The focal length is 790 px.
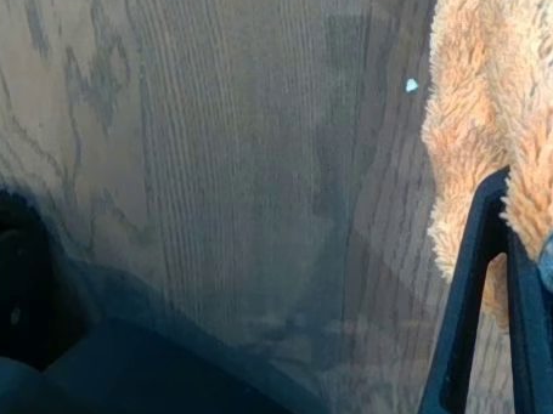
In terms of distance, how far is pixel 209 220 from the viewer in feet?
1.735

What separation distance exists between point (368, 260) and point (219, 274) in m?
0.103

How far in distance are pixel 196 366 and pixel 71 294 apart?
0.103 m

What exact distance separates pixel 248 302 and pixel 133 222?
0.091 m

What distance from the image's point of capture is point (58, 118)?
0.523m

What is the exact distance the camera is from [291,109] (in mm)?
473

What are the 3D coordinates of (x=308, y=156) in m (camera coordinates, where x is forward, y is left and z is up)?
(0.485, -0.020, 0.032)

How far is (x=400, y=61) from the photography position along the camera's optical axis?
0.439 m

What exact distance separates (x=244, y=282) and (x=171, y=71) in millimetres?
148

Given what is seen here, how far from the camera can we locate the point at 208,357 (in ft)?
1.913

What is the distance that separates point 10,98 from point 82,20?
0.250ft

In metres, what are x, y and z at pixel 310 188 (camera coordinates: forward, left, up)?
(0.495, -0.022, 0.012)

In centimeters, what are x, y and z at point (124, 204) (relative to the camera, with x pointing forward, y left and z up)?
(54.2, 9.3, 0.2)

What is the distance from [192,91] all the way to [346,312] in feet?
0.569

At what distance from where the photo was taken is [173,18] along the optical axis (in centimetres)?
46.9

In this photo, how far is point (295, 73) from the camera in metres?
0.461

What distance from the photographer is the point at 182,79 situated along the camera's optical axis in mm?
486

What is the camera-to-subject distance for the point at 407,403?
55.9 cm
